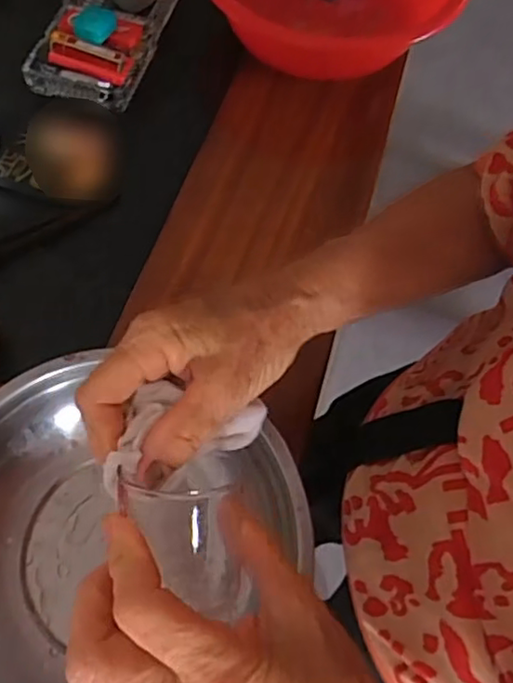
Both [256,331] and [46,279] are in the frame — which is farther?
[46,279]

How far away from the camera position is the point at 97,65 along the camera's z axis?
2.058ft

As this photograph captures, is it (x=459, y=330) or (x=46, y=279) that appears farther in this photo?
(x=46, y=279)

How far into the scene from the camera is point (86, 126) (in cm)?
59.6

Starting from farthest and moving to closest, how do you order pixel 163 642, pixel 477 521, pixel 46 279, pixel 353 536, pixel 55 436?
pixel 46 279 → pixel 55 436 → pixel 353 536 → pixel 477 521 → pixel 163 642

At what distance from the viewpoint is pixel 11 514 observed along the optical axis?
1.524ft

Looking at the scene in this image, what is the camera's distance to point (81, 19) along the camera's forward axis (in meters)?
0.625

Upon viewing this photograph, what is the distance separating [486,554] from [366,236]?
17.6 centimetres

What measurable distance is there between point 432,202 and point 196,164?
0.335 m

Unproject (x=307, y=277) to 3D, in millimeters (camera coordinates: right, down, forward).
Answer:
(25, -33, 306)

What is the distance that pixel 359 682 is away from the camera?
10.01 inches

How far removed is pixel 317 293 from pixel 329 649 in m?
0.149

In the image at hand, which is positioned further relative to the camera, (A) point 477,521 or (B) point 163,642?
(A) point 477,521

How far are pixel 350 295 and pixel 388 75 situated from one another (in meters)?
0.469

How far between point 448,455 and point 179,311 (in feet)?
0.640

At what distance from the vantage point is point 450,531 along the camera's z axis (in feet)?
1.199

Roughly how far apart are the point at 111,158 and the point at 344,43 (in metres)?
0.264

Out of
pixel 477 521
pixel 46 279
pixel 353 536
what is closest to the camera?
pixel 477 521

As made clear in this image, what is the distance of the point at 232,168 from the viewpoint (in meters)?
0.633

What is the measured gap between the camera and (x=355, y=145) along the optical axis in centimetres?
67.0

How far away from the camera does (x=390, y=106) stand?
26.90 inches

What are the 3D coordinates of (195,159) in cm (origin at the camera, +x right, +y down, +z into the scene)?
(-6.5, -19.4, 63.0)

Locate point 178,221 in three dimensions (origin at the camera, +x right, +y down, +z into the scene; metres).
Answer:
(-0.077, -0.120, 0.597)
